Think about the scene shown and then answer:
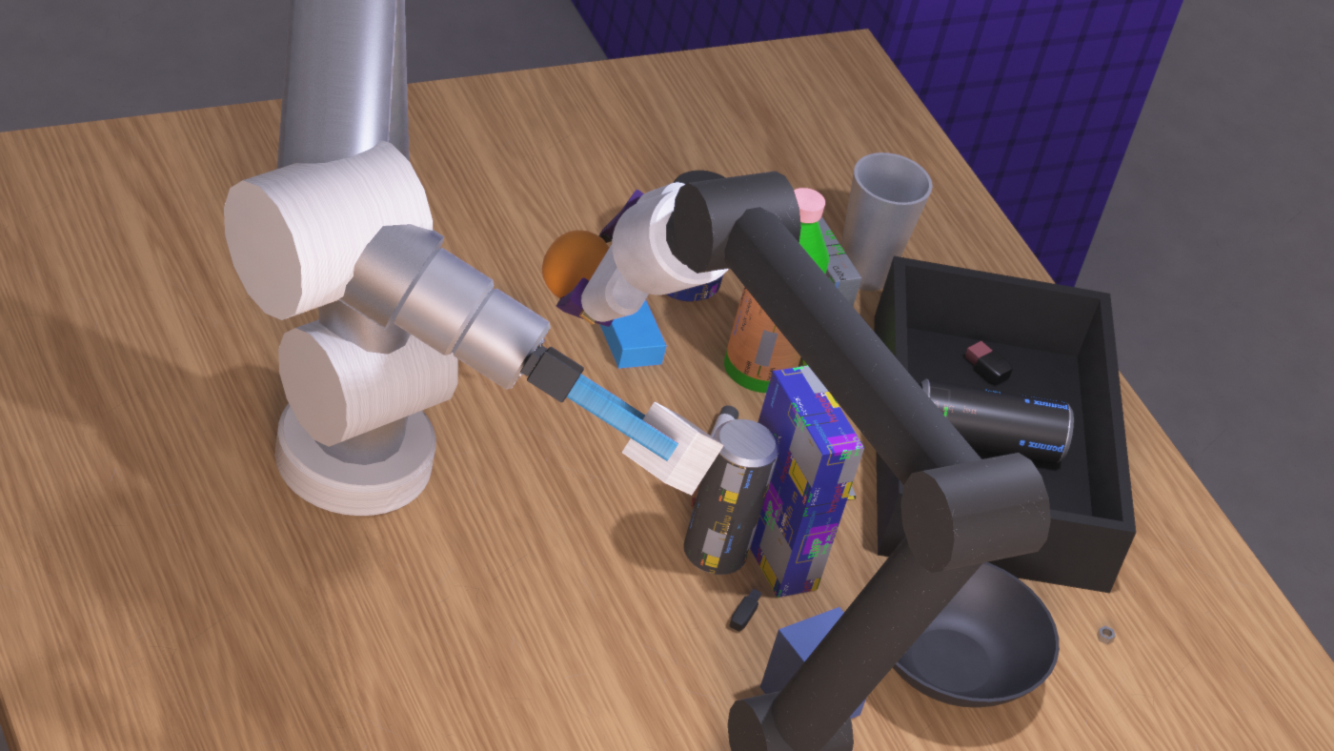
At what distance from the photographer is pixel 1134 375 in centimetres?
352.7

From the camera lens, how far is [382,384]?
2.199 metres

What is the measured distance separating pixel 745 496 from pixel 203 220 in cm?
58.8

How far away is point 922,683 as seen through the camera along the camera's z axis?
219.6 centimetres

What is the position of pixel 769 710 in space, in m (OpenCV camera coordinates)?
(0.074, 0.242, 2.038)

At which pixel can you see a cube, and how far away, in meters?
(684, 456), 1.914 meters

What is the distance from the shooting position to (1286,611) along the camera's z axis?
2397mm

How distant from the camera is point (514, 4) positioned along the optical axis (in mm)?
3850

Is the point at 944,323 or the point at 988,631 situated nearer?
the point at 988,631

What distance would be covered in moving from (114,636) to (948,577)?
692 mm

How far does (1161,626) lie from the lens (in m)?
2.356

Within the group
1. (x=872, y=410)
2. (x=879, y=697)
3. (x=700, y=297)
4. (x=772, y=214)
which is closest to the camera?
(x=872, y=410)

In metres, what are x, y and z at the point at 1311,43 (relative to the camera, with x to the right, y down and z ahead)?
(0.946, -0.487, 4.149)

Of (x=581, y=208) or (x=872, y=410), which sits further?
(x=581, y=208)

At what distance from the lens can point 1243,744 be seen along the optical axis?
2276 mm

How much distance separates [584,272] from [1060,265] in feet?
4.521

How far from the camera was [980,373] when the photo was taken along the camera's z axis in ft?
8.315

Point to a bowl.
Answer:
(984, 644)

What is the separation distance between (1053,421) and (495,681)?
1.864 ft
